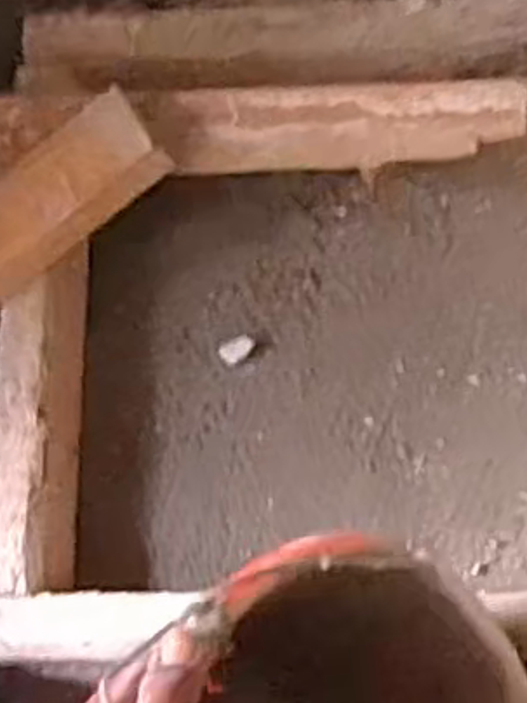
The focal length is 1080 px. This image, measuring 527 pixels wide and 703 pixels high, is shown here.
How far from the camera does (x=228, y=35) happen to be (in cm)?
79.7

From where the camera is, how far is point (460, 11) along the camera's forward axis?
31.09 inches

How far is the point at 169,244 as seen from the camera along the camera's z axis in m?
0.81

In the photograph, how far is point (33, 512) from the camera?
677mm

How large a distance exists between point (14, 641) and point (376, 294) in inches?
13.57

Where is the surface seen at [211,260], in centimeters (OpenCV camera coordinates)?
(-3.8, -6.5, 80.2)

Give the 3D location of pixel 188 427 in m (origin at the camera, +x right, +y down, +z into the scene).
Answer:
(-0.052, 0.053, 0.746)

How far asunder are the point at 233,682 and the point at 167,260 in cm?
32.4

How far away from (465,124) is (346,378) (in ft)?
0.61

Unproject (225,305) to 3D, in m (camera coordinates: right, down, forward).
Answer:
(-0.027, -0.032, 0.785)

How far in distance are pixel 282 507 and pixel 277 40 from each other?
1.075 ft

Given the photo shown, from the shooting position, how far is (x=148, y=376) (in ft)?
2.49

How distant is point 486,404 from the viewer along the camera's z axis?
744 millimetres

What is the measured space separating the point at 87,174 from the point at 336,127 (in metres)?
0.16

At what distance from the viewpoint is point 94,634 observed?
26.33 inches

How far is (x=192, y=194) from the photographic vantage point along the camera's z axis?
0.82 m

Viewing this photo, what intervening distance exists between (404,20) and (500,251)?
176 mm

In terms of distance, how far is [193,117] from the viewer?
72.7 centimetres
